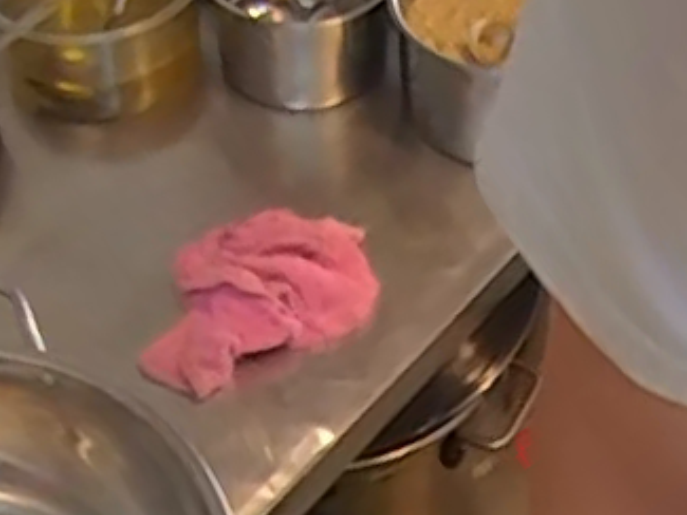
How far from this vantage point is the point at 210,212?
3.213ft

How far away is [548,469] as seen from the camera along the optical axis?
426 millimetres

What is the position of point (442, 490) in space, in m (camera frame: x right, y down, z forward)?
(0.109, 0.254, 1.342)

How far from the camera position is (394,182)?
92.8cm

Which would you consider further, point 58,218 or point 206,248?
point 58,218

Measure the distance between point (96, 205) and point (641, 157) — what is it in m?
0.684

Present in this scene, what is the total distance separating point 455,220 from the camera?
0.924 m

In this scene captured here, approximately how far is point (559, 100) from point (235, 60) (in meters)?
0.676

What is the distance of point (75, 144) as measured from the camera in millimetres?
929

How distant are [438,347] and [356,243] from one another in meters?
0.090

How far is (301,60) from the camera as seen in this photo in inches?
36.22

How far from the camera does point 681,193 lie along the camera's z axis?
0.291 meters

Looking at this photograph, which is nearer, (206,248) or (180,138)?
(206,248)

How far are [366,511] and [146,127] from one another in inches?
21.37

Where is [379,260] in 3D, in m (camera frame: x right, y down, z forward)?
(0.025, 0.001, 0.830)

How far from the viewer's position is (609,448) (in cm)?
41.8

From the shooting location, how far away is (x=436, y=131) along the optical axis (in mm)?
939

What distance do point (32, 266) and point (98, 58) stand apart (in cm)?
16.7

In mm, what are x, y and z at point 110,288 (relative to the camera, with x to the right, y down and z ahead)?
(-189, 24, 978)

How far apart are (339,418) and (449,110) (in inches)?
11.12
